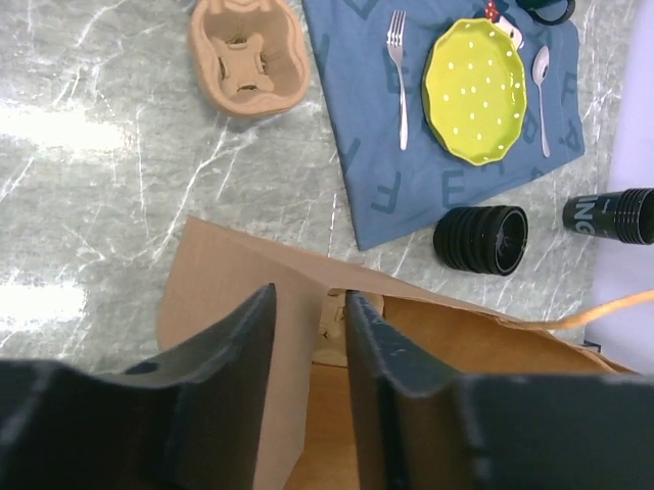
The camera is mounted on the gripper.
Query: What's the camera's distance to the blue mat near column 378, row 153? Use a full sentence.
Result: The camera sees the blue mat near column 378, row 153 at a depth of 49.6 cm.
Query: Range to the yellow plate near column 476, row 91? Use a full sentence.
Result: The estimated depth of the yellow plate near column 476, row 91 from the camera is 56.5 cm.
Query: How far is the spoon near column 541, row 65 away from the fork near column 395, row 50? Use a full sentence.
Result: The actual distance between the spoon near column 541, row 65 and the fork near column 395, row 50 is close to 28.2 cm.
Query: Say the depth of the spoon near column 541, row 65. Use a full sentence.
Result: The z-distance from the camera to the spoon near column 541, row 65 is 62.1 cm.
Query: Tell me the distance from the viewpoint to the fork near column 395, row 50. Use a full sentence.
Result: The distance from the camera to the fork near column 395, row 50 is 49.7 cm.
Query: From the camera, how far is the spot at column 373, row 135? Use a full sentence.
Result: The spot at column 373, row 135 has a depth from the camera of 48.9 cm.
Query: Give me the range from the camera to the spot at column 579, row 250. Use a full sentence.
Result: The z-distance from the camera to the spot at column 579, row 250 is 74.6 cm.
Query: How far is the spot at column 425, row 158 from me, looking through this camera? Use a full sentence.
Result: The depth of the spot at column 425, row 158 is 54.1 cm.
